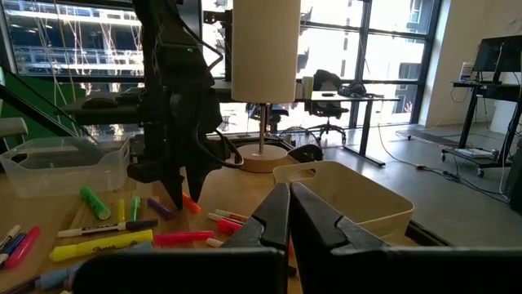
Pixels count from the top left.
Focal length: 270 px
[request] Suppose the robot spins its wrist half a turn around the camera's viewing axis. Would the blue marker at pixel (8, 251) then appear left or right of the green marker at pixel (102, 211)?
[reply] right
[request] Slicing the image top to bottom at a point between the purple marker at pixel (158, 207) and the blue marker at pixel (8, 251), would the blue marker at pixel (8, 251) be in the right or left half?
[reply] left
